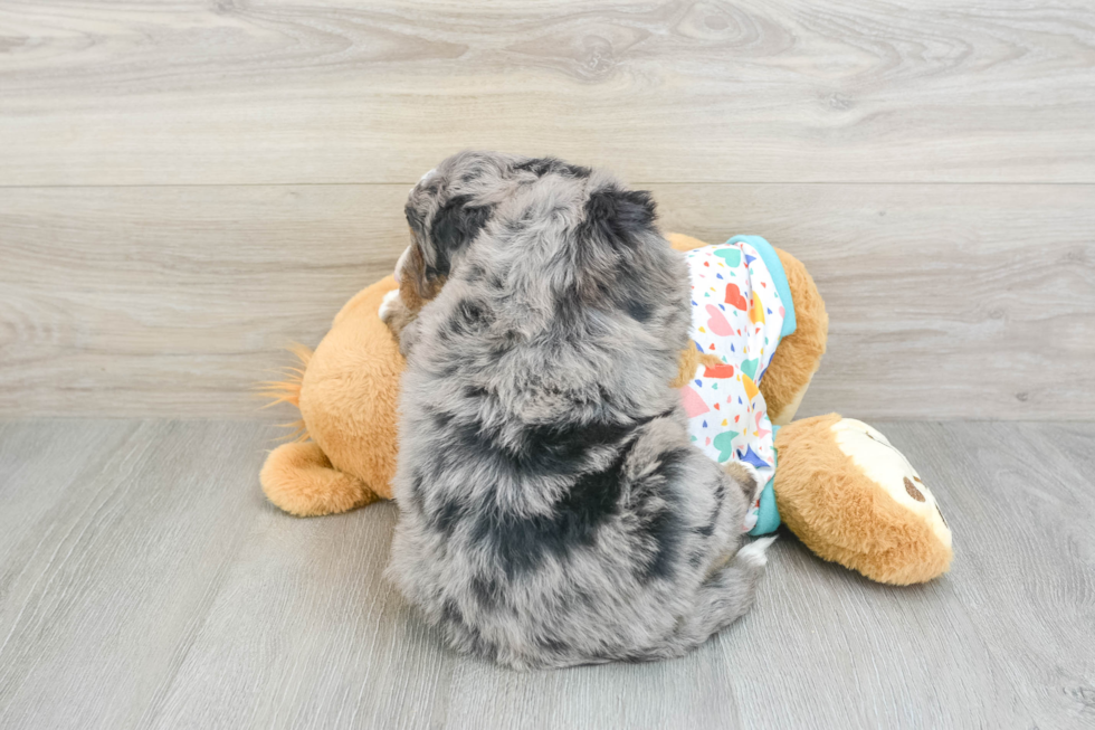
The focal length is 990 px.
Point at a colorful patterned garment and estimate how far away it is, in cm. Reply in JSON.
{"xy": [743, 354], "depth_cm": 54.7}
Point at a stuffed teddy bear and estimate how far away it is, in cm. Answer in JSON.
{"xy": [724, 351], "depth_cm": 53.3}
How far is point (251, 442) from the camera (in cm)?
68.0
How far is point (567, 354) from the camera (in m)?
0.45
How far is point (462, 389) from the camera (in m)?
0.46
